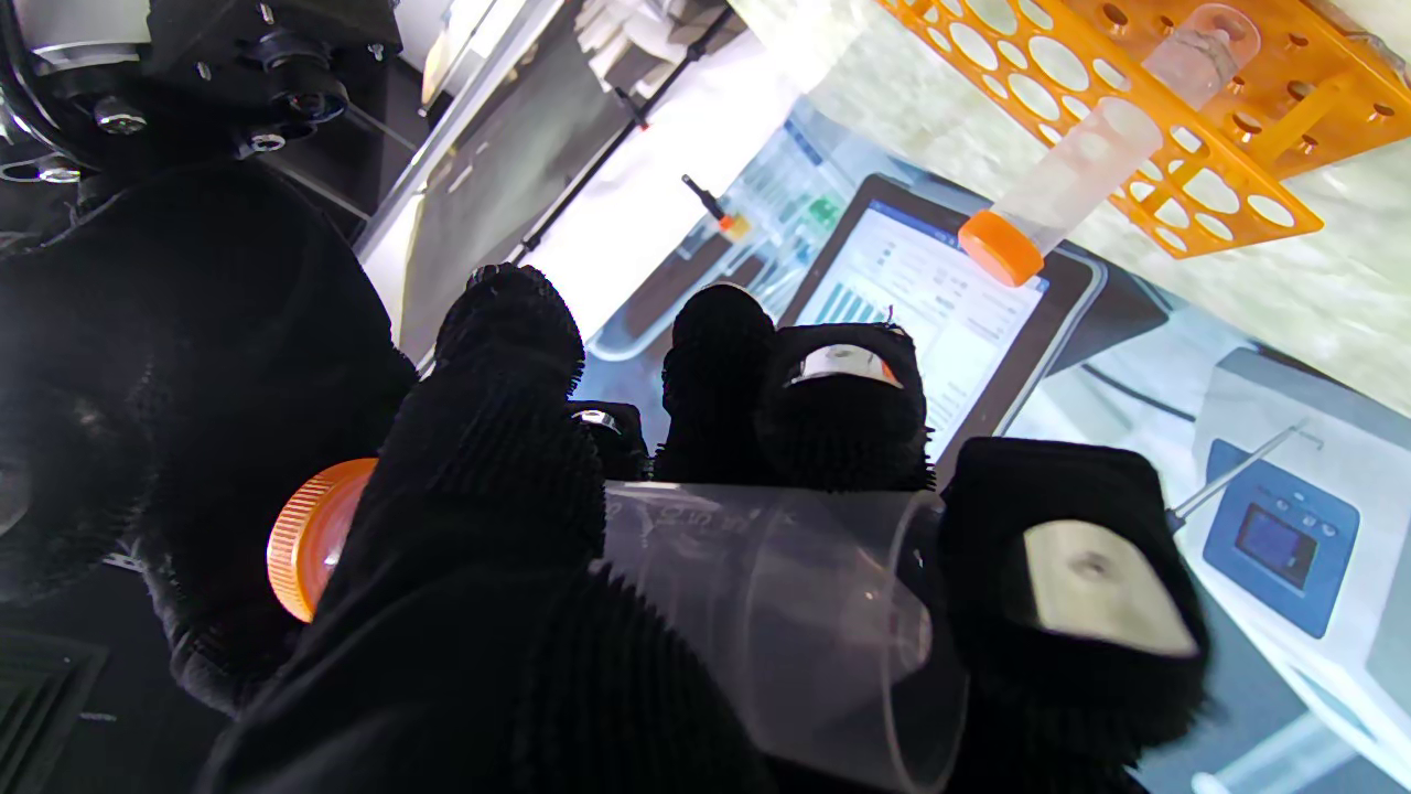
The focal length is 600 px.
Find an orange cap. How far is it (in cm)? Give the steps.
Location: (997, 244)
Endpoints: (968, 221), (1031, 276)
Apparent size = √((1031 - 968)² + (276 - 221)²) = 84 px
Physical size ≈ 3.3 cm
Distance = focal length × physical size / apparent size = 600 × 3.3 / 84 = 23.6 cm
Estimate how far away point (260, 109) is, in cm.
16.1
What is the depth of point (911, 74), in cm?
54.1
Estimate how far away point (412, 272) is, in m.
2.041
